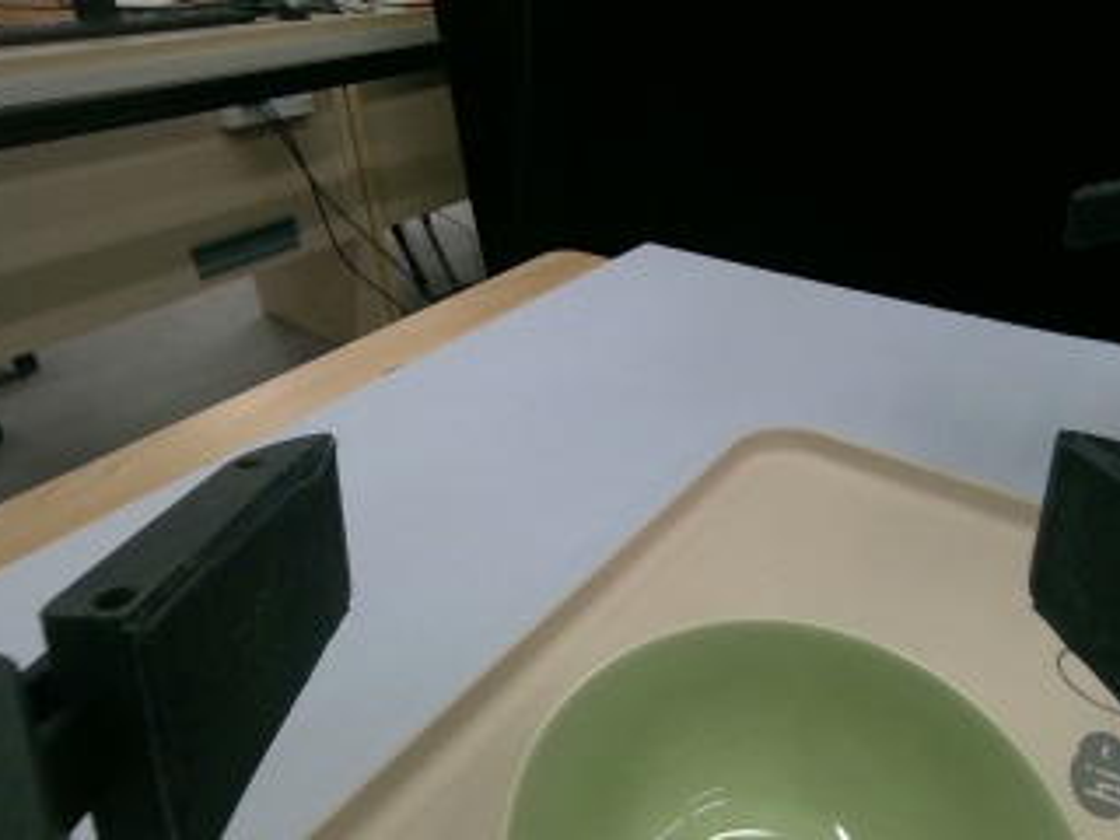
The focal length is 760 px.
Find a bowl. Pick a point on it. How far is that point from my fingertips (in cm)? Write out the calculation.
Where the fingertips would meet: at (670, 470), depth ≈ 11.4 cm
Bowl: at (757, 729), depth ≈ 21.7 cm
Forward = object depth - fingertip depth = 21.7 - 11.4 = 10.3 cm
Right of the fingertips ≈ 3.4 cm
Down from the fingertips ≈ 8.1 cm
Distance = √(forward² + right² + down²) = √(10.3² + 3.4² + 8.1²) = 13.5 cm
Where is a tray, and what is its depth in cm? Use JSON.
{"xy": [820, 533], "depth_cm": 33.4}
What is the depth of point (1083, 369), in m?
0.45
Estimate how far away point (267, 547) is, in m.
0.07
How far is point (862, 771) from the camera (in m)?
0.21
